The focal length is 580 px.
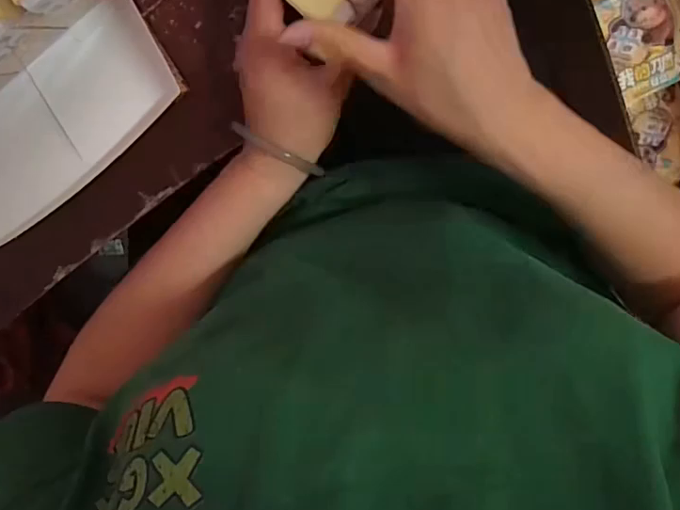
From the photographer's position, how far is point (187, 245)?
0.361 metres

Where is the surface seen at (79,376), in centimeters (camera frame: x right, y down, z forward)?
(-17.0, 8.2, 34.5)

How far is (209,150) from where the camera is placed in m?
0.413

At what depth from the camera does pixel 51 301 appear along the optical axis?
104.0cm

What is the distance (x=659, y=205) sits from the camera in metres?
0.301

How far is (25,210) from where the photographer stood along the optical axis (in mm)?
379

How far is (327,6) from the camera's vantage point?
0.295 m

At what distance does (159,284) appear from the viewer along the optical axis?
0.359 meters

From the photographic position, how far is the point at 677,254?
302 mm

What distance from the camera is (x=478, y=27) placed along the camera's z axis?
262mm

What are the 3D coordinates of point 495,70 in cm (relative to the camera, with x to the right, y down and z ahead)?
(7.7, -9.1, 26.9)
